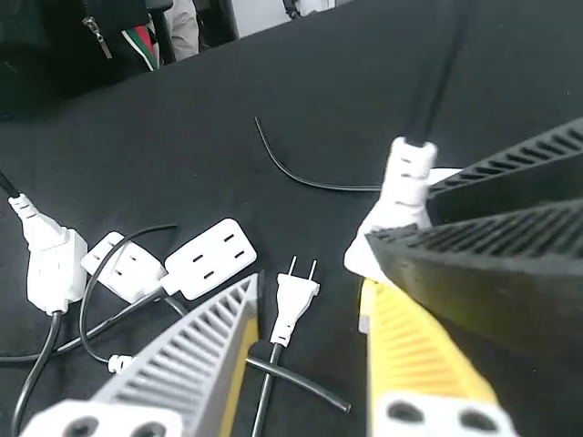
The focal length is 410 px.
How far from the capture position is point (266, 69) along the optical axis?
40.4cm

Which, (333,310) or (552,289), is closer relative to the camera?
(552,289)

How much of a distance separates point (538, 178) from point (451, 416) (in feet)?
0.22

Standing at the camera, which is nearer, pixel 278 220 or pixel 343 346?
pixel 343 346

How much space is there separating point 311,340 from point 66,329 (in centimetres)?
15.0

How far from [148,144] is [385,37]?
0.25 m

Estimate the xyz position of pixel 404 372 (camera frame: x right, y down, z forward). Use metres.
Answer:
(0.025, 0.033, 0.085)

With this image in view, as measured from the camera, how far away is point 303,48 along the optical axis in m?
0.42

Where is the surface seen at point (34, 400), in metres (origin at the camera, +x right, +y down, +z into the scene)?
(-0.137, 0.103, 0.228)

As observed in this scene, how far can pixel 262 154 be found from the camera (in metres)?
0.33

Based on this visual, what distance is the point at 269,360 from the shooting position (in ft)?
0.74

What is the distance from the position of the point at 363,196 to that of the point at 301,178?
0.155ft

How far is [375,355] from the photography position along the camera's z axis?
9.2 cm

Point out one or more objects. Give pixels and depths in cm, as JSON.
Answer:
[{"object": "loose white plug", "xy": [291, 305], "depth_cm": 23.5}]

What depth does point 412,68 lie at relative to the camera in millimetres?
375

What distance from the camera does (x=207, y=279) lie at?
9.56 inches

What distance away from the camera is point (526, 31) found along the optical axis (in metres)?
0.39
